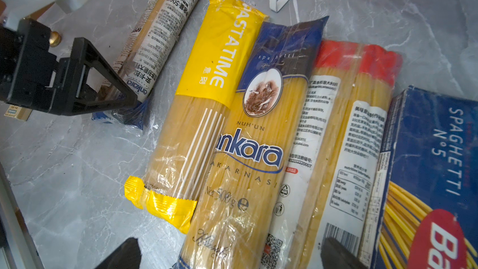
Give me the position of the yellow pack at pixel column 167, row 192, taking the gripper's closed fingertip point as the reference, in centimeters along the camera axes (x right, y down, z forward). [-6.0, -0.3, 8.3]
